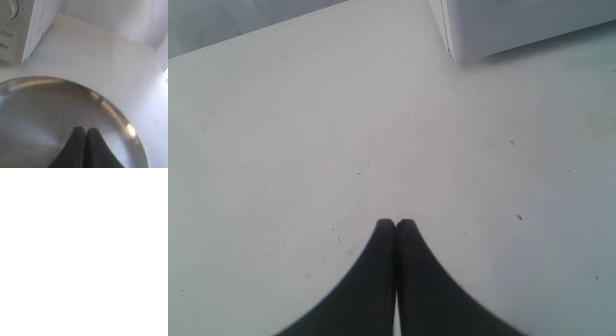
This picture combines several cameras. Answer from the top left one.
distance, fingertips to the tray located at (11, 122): 21.2 centimetres
